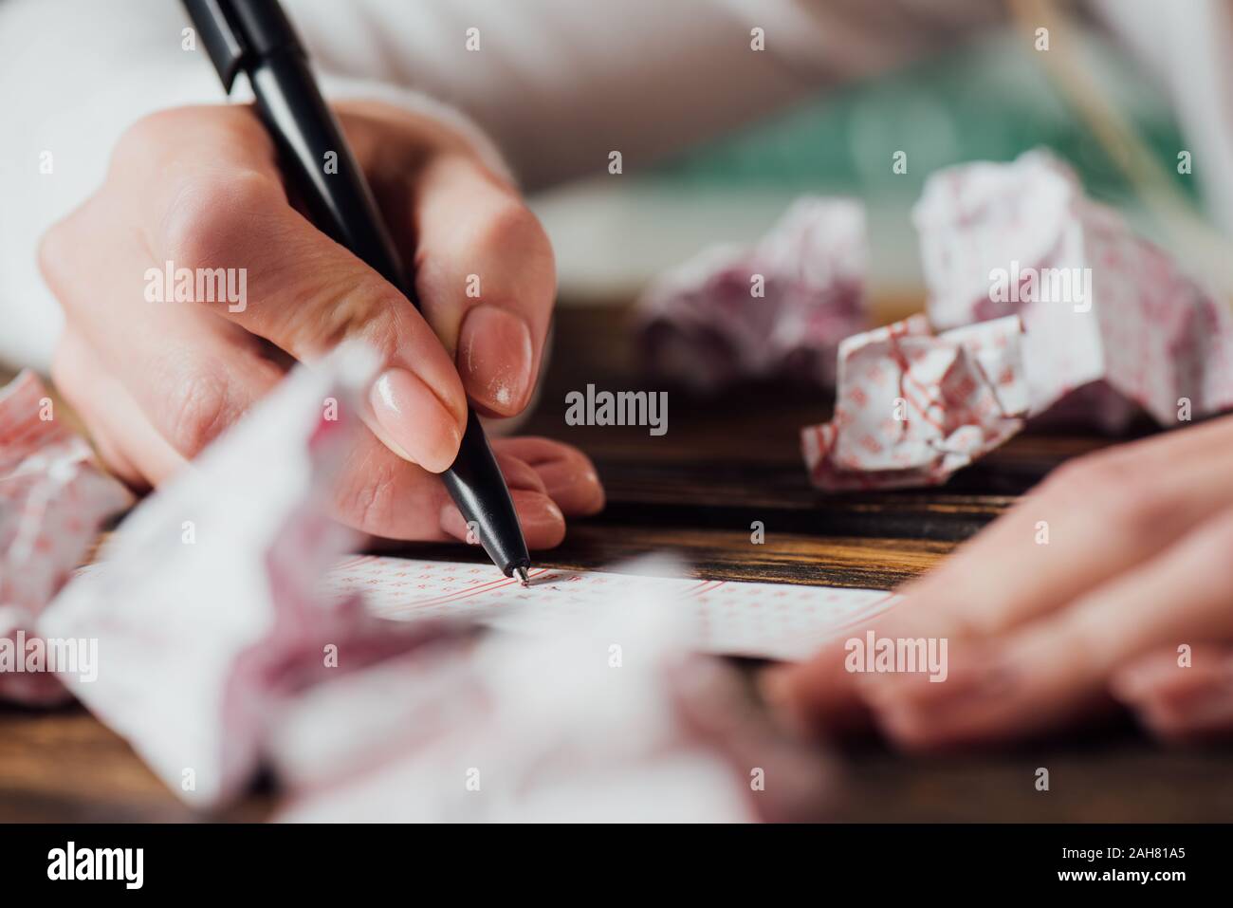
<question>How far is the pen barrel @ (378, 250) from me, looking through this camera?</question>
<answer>10.1 inches</answer>
